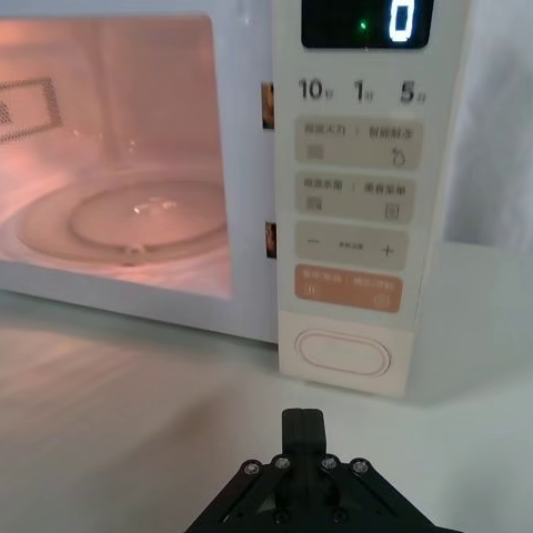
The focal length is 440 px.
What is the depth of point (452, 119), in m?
0.188
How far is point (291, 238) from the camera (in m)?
0.236
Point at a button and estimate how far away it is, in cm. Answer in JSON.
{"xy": [331, 350], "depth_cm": 26.6}
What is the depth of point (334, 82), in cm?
19.2
